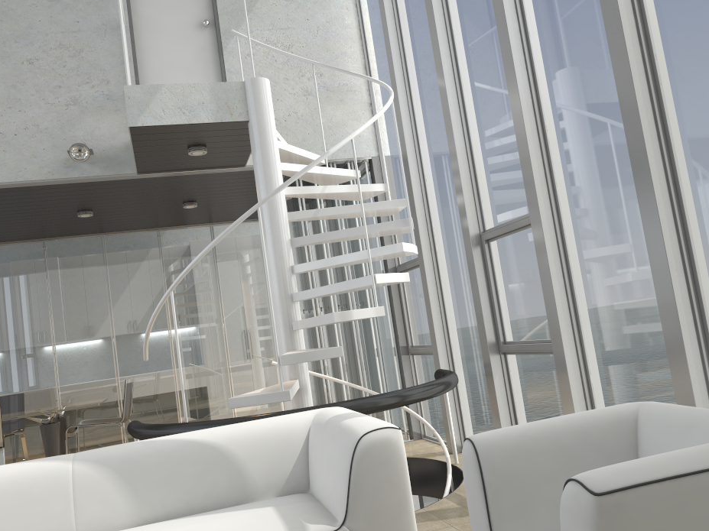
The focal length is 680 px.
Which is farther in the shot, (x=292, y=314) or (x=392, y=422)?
(x=392, y=422)

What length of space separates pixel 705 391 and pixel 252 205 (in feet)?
19.4

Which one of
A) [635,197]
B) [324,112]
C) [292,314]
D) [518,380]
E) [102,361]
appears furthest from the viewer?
[102,361]

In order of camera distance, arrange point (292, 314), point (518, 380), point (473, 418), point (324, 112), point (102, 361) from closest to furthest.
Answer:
point (518, 380), point (292, 314), point (473, 418), point (324, 112), point (102, 361)

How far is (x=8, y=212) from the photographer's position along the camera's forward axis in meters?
6.63

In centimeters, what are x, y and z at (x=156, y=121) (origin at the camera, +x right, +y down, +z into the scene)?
(-139, -101, 477)

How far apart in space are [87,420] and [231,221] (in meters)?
3.04

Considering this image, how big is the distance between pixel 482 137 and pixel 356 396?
2908 millimetres

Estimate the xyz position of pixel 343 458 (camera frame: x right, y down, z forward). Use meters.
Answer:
(-0.04, 0.75, 2.65)

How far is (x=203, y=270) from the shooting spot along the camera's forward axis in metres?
8.69

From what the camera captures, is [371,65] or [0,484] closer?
[0,484]

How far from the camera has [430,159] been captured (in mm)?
5438

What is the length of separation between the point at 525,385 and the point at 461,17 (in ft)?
8.30

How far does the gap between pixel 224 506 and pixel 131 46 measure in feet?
14.7

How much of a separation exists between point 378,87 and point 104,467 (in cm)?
449

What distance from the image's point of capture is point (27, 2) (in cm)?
586

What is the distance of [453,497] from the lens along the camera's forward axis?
4.10 m

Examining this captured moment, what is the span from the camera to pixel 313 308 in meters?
6.22

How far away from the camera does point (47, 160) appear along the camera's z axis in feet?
18.8

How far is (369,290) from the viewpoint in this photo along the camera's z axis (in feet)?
21.0

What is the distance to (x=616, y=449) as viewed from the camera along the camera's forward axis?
2105 mm

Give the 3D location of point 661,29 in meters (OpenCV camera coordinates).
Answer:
(1.33, -1.02, 2.90)

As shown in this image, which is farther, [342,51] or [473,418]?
[342,51]
